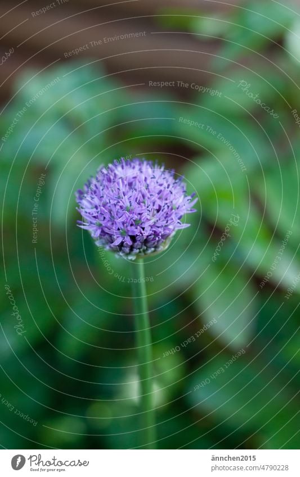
### What's the range from the camera to the green flower stem (inches)? Tell me briefly.
Approximately 18.4 inches.

### Teleop here, how wide is the green flower stem so I can set the jaws (inches)? Answer in a sentence.
That'd be about 0.3 inches.

